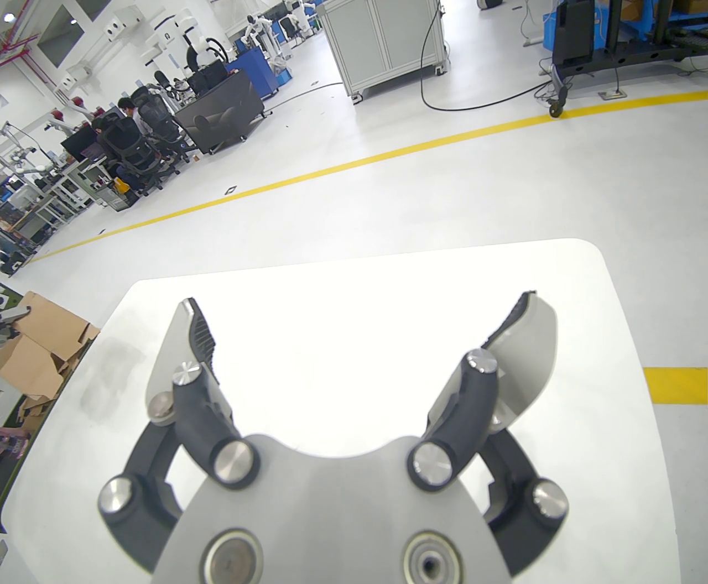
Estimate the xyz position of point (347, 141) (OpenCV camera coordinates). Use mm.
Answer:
(24, -1093, 2072)

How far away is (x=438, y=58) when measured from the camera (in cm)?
210.2

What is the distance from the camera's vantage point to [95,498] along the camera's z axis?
0.37 meters

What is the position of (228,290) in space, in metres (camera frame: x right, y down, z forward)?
(-0.236, 0.022, 0.541)

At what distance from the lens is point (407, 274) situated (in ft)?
1.28

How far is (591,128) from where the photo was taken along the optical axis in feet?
4.04

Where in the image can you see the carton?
(44,342)

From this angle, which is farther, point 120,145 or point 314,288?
point 120,145

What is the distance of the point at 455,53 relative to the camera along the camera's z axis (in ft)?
8.29

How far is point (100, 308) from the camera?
1935mm

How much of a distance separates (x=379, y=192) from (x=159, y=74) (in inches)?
139.88

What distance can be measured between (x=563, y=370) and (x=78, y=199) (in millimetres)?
5994

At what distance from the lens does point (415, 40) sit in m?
2.00

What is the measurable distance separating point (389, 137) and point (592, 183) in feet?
4.25

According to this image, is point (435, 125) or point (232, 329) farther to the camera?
point (435, 125)

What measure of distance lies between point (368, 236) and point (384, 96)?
190.6cm

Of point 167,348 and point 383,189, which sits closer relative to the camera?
point 167,348

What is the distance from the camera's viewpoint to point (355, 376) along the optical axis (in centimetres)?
33.3
